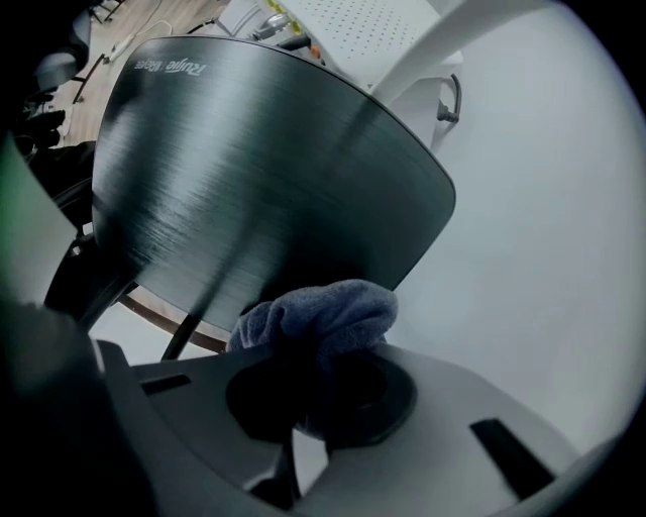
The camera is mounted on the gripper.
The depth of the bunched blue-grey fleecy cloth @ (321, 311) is 91mm.
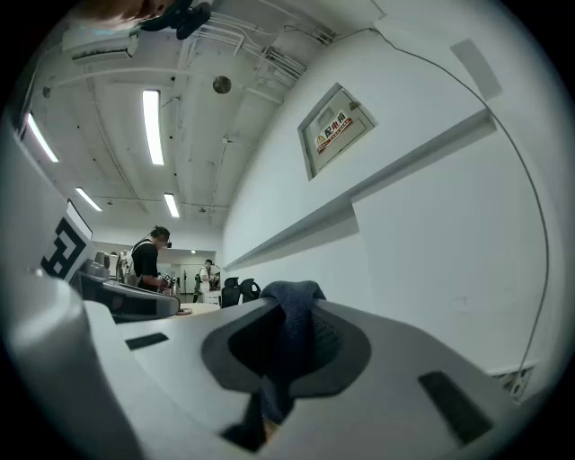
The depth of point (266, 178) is 1369mm.
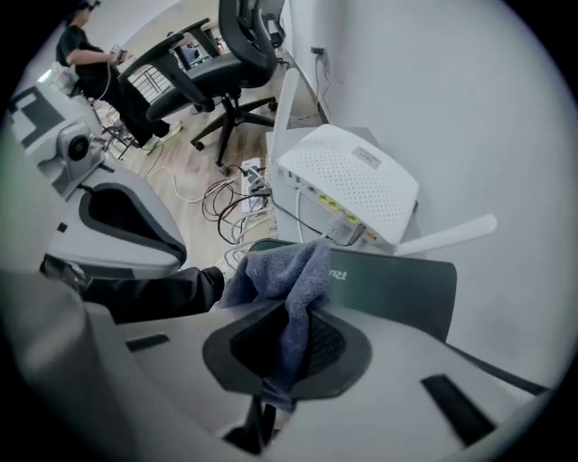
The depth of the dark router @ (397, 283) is 112mm.
